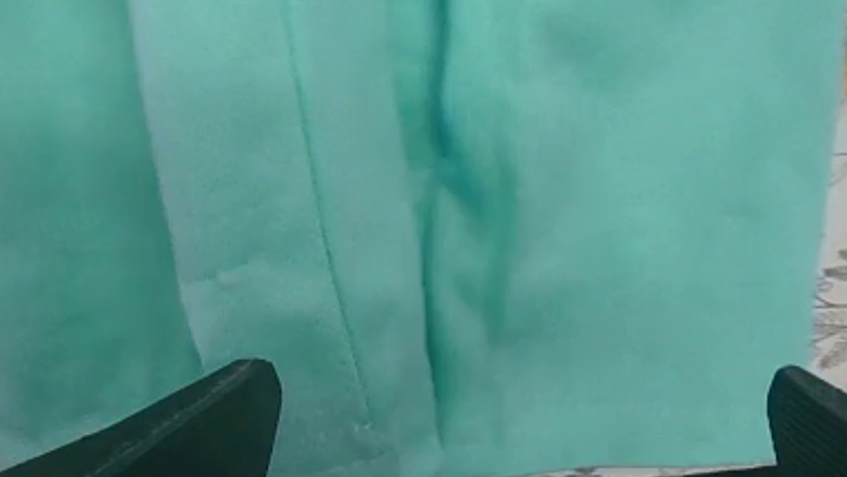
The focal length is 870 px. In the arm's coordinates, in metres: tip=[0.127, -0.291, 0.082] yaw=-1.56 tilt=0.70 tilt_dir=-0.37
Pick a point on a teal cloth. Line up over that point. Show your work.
Teal cloth: pixel (158, 67)
Where the gripper would land: (444, 300)
Offset right in the picture ≈ -0.055 m
Offset up in the picture ≈ 0.053 m
Picture right, in the arm's axes = (cos(yaw), sin(yaw)) = (cos(-1.56), sin(-1.56)) = (0.011, -1.000)
Picture up, in the arm's axes = (-sin(yaw), cos(yaw)) = (1.000, 0.011)
Move = offset right * picture right + offset up * picture up = -0.055 * (0.011, -1.000) + 0.053 * (1.000, 0.011) = (0.052, 0.056) m
New position = tip + move = (0.127, -0.291) + (0.052, 0.056) = (0.179, -0.235) m
Distance to move = sqrt(0.052^2 + 0.056^2) = 0.076 m
Lined up before moving (within 0.02 m)? 0.076 >= 0.02, so no
